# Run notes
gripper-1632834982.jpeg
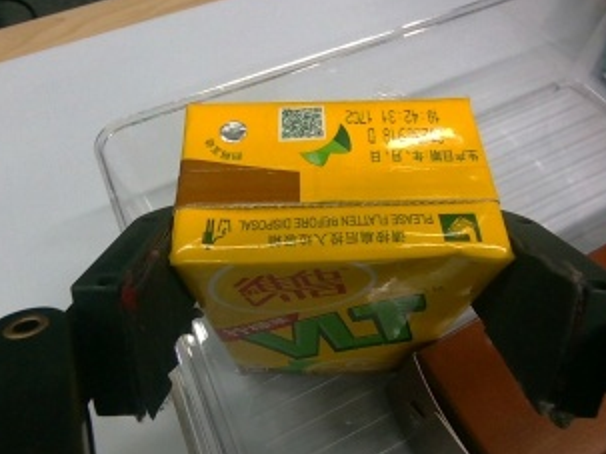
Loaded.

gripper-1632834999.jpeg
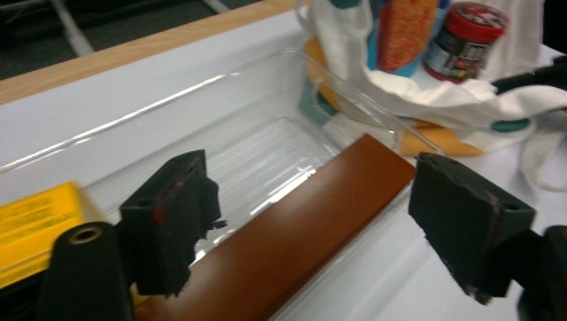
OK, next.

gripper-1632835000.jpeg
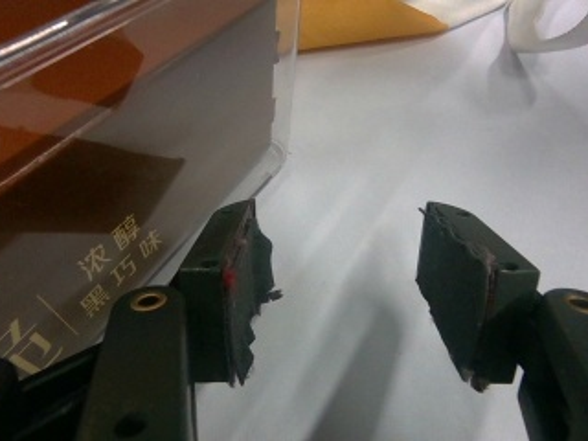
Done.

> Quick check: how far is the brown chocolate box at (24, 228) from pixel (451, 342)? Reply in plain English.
The actual distance between the brown chocolate box at (24, 228) and pixel (451, 342) is close to 3.1 inches.
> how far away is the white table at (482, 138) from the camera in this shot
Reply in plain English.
The range from the camera to the white table at (482, 138) is 6.5 inches.
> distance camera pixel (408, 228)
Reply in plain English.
From the lens, pixel (408, 228) is about 5.4 inches away.
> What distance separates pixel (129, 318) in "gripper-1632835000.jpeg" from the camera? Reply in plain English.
The picture puts pixel (129, 318) in "gripper-1632835000.jpeg" at a depth of 2.4 inches.
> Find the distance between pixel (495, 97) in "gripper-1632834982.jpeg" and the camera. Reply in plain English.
Relative to the camera, pixel (495, 97) in "gripper-1632834982.jpeg" sits at a depth of 10.2 inches.
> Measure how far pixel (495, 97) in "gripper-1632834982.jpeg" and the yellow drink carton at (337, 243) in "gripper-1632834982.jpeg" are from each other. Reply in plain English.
The estimated distance from the yellow drink carton at (337, 243) in "gripper-1632834982.jpeg" to pixel (495, 97) in "gripper-1632834982.jpeg" is 9.0 inches.
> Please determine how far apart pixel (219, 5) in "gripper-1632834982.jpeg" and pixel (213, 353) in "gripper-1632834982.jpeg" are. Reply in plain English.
The vector from pixel (219, 5) in "gripper-1632834982.jpeg" to pixel (213, 353) in "gripper-1632834982.jpeg" has a length of 10.0 inches.
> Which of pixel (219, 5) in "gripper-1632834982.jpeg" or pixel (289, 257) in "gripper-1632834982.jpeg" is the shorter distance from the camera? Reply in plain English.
Looking at pixel (219, 5) in "gripper-1632834982.jpeg" and pixel (289, 257) in "gripper-1632834982.jpeg", the camera sits closer to pixel (289, 257) in "gripper-1632834982.jpeg".
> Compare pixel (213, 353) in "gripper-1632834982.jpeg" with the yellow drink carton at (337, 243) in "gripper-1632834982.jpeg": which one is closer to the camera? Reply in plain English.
Looking at pixel (213, 353) in "gripper-1632834982.jpeg" and the yellow drink carton at (337, 243) in "gripper-1632834982.jpeg", what sits nearer the lens is the yellow drink carton at (337, 243) in "gripper-1632834982.jpeg".
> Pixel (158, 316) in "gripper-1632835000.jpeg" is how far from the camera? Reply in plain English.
The range from the camera to pixel (158, 316) in "gripper-1632835000.jpeg" is 2.4 inches.
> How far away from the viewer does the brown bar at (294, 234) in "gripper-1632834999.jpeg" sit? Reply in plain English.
In camera coordinates, the brown bar at (294, 234) in "gripper-1632834999.jpeg" has a depth of 6.5 inches.
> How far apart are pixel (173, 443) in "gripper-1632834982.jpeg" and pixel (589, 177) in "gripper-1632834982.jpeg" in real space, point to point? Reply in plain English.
As the crow flies, pixel (173, 443) in "gripper-1632834982.jpeg" to pixel (589, 177) in "gripper-1632834982.jpeg" is 9.2 inches.
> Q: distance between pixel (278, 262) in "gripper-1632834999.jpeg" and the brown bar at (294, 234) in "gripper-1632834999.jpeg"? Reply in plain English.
The Euclidean distance from pixel (278, 262) in "gripper-1632834999.jpeg" to the brown bar at (294, 234) in "gripper-1632834999.jpeg" measures 0.7 inches.
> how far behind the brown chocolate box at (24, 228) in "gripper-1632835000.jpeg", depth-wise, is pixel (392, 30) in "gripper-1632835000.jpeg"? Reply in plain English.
Pixel (392, 30) in "gripper-1632835000.jpeg" is farther from the camera than the brown chocolate box at (24, 228) in "gripper-1632835000.jpeg" by 4.9 inches.
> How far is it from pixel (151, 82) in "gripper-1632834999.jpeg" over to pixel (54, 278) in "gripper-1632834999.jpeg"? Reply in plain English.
As the crow flies, pixel (151, 82) in "gripper-1632834999.jpeg" to pixel (54, 278) in "gripper-1632834999.jpeg" is 12.5 inches.
